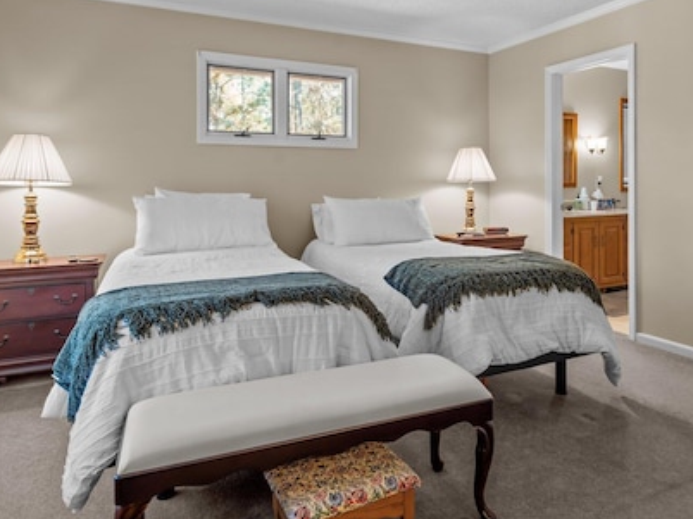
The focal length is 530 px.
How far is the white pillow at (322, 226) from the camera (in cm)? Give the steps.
Opposite edges: (318, 203), (327, 243)
Physical size: about 34.2 cm
Size in the image = sqrt((327 - 318)^2 + (243 - 203)^2) = 41 px
Distance from the camera = focal length * physical size / size in the image = 530 * 34.2 / 41 = 442.1 cm
